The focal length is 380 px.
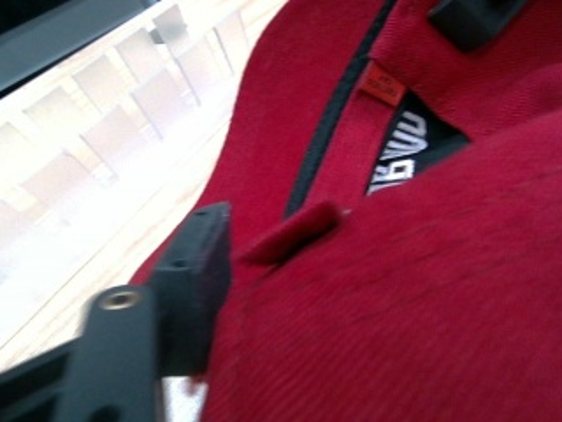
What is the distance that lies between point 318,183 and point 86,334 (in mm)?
113

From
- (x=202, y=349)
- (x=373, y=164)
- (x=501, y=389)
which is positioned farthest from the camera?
(x=373, y=164)

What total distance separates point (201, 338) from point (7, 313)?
0.197 m

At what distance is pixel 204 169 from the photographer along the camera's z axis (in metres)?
0.288

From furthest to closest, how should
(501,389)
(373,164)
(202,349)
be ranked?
1. (373,164)
2. (202,349)
3. (501,389)

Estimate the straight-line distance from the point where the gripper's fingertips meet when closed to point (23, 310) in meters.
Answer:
0.196

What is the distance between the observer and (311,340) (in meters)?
0.067

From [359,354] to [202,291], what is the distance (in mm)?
35

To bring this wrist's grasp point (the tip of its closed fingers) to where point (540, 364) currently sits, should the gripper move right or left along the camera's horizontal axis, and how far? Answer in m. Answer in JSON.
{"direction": "right", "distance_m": 0.025}

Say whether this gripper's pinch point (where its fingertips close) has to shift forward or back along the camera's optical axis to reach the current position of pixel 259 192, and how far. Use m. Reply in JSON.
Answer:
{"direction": "forward", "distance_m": 0.067}

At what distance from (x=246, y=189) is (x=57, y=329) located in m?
0.136

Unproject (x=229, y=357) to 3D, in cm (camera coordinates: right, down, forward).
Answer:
(-1.0, 2.9, 7.4)

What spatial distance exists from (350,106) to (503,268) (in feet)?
0.400

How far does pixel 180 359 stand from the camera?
0.250ft

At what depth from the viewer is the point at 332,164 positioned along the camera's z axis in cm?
16.3

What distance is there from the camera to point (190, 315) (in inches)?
3.02

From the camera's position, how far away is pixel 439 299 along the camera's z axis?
6.2 cm

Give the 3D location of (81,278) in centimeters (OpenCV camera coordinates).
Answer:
(-12.9, 4.4, 24.5)

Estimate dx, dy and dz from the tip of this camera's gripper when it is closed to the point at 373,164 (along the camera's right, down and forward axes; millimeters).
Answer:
(30, -28, 51)

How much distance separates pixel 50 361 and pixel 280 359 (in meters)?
0.039

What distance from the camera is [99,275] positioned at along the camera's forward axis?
250mm

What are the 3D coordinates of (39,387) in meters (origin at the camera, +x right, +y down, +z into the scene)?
(-0.040, 0.030, 0.064)

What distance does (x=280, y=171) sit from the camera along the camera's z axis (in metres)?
0.180

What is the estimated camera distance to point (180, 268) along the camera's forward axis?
79 mm

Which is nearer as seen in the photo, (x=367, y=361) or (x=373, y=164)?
(x=367, y=361)

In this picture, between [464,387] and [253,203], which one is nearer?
[464,387]

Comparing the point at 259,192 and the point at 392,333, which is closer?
the point at 392,333
